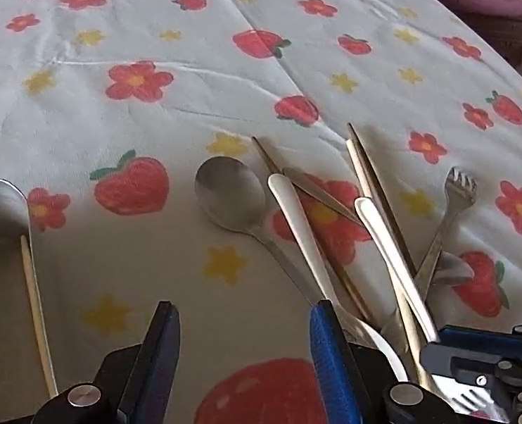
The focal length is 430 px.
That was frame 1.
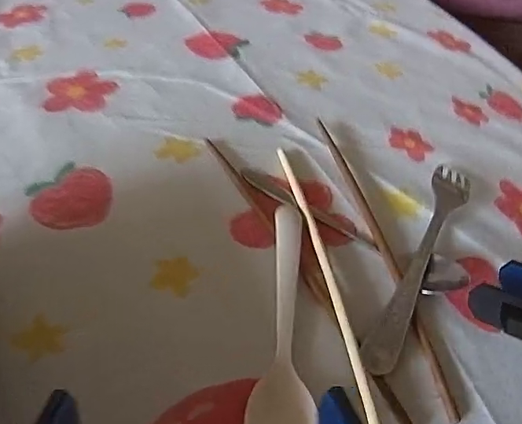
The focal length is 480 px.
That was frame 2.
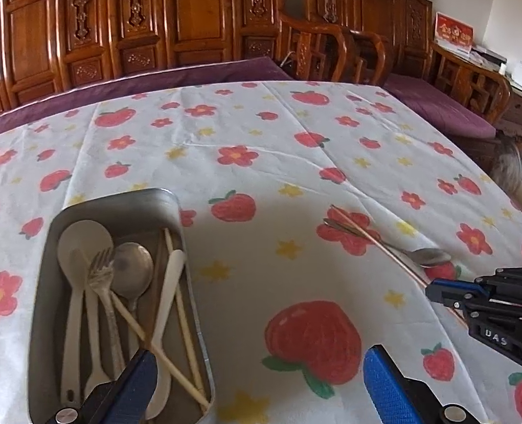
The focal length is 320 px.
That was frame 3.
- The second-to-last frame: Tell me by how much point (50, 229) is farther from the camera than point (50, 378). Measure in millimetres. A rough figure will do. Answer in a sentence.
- I'd say 54 millimetres.
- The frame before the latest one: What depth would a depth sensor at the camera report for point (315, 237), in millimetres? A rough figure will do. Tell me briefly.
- 256 millimetres, roughly.
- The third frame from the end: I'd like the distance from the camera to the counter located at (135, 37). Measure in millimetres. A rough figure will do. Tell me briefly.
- About 364 millimetres.
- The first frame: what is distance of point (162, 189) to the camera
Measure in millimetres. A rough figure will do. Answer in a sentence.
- Point (162, 189) sits about 270 millimetres away.
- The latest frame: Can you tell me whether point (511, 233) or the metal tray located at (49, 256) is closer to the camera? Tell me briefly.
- The metal tray located at (49, 256), it seems.
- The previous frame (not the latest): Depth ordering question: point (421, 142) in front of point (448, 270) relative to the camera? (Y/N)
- N
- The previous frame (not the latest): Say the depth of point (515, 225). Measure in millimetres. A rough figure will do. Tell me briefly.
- Maybe 302 millimetres.
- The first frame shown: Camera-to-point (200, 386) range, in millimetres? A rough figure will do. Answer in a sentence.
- Point (200, 386) sits about 203 millimetres away.
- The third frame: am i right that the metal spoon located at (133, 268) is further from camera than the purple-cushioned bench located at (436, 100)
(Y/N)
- N
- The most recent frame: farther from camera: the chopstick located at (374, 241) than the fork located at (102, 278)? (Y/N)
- Y
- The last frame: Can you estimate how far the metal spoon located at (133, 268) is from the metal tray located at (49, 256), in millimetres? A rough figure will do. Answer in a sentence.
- The distance is about 77 millimetres.
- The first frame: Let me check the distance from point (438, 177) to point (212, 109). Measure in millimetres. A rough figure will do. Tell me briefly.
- 183 millimetres or so.
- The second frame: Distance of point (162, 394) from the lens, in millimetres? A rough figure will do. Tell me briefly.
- 194 millimetres from the camera.
